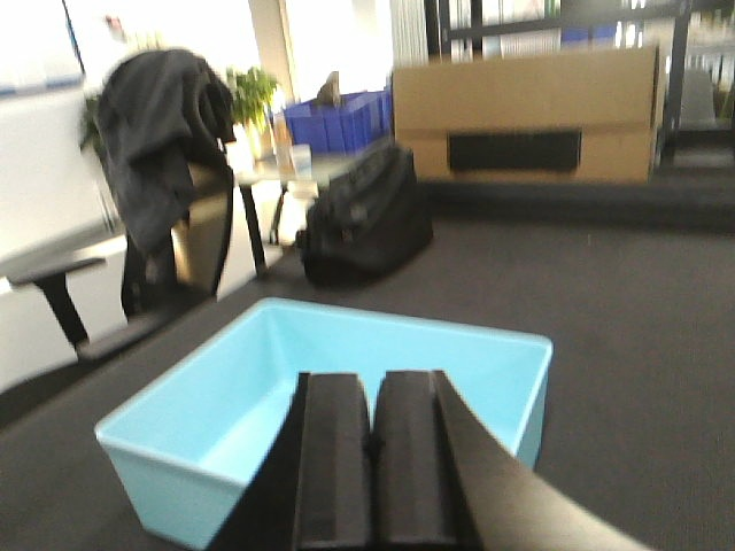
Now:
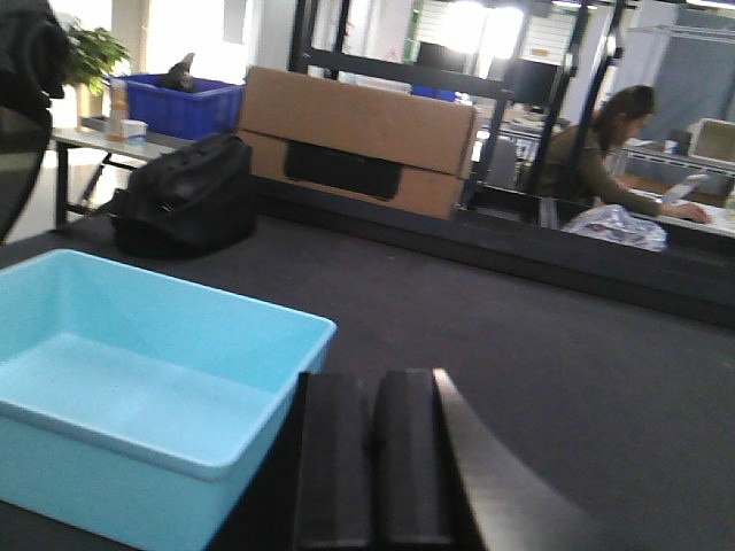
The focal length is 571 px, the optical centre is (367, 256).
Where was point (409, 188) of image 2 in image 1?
[594, 155]
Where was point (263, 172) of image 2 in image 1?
[428, 174]
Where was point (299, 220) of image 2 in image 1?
[475, 217]
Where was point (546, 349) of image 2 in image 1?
out of view
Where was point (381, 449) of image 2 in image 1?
on the gripper
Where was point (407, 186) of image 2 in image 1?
[591, 153]
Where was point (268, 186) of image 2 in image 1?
[437, 188]
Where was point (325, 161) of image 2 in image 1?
[492, 148]
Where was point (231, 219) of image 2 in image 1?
[408, 232]
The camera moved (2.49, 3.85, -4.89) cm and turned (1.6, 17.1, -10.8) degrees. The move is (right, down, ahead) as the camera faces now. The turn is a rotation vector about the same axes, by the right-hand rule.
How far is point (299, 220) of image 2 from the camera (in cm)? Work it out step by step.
Match in image 1: (475, 217)
Lens distortion: small
With the camera's turn undone = (475, 217) rotated by (-1.6, -17.1, 10.8) degrees = (308, 238)
Disparity in y = 238 - 220 = 18 px
Pixels from centre = 238 - 256 = -18 px
Depth = (focal length × move down - pixels from centre × move ahead) / disparity = (571 × 3.85 - (-18) × (-4.89)) / 18 = (2198.35 - 88.02) / 18 = 2110.33 / 18 = 117.2 cm
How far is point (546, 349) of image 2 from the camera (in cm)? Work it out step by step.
Match in image 1: out of view, so can't triangulate
Depth ≈ 85.4 cm
